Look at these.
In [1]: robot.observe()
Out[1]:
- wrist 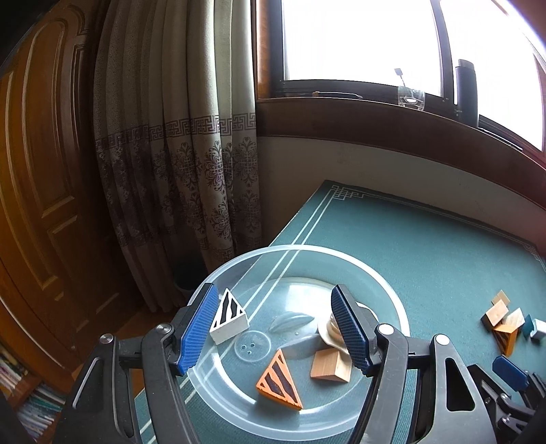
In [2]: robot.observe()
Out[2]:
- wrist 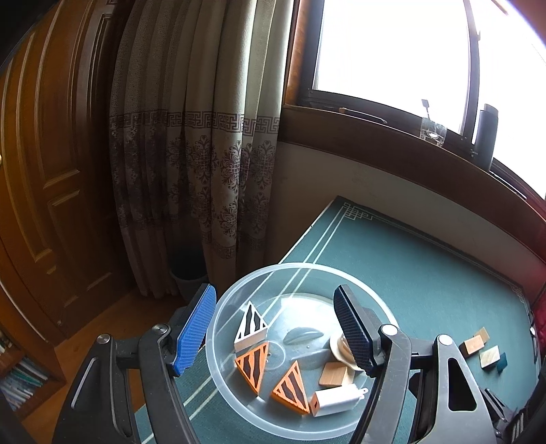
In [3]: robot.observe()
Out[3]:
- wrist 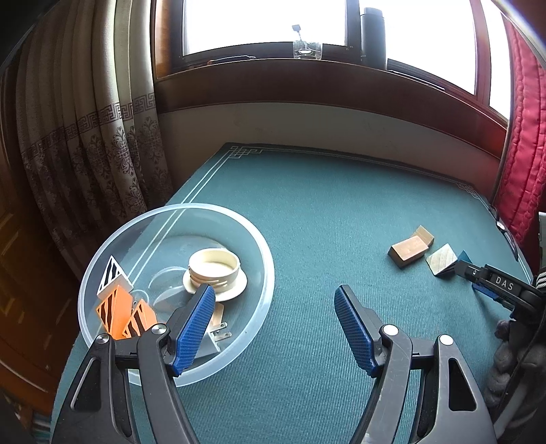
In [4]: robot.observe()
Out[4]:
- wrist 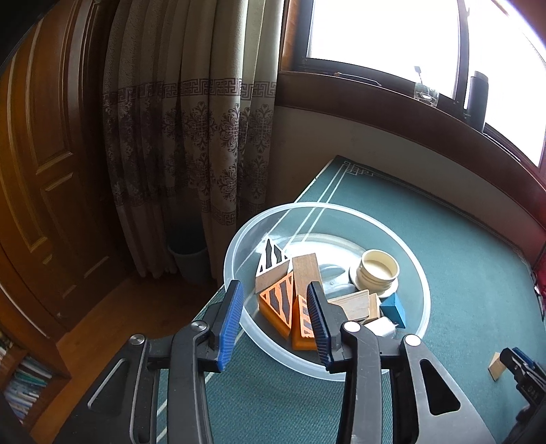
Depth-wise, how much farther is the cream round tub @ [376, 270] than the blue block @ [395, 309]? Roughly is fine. around 5 centimeters
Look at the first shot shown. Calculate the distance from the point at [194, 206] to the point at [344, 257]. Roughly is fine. around 52 centimeters
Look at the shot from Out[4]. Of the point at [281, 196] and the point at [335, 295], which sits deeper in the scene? the point at [281, 196]
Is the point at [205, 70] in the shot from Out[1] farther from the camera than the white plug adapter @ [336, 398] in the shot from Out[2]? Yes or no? yes
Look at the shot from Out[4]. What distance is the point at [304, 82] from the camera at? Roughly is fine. around 47 centimeters
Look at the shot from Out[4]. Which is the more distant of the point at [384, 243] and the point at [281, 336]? the point at [384, 243]
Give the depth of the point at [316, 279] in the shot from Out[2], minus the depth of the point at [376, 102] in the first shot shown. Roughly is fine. -8 centimeters
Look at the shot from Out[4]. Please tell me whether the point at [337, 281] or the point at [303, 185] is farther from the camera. the point at [303, 185]
